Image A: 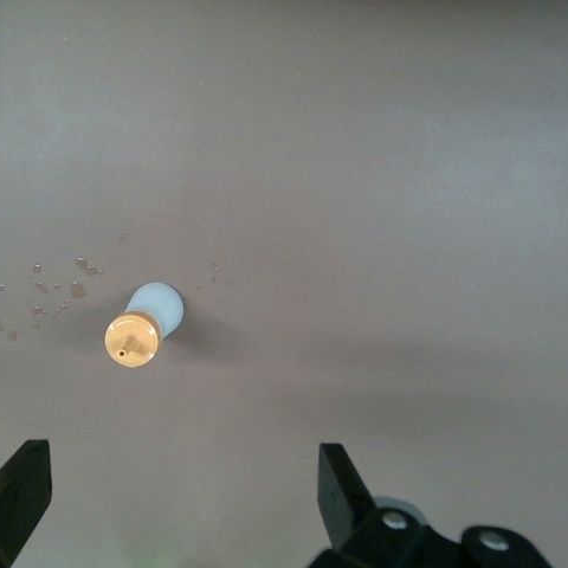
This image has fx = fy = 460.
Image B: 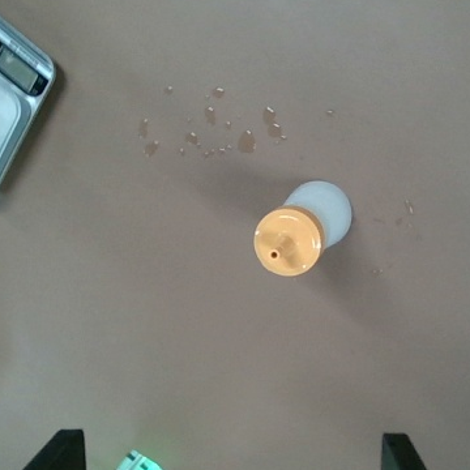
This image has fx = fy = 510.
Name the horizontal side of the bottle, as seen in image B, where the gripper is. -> Left.
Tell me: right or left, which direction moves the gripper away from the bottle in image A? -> Right.
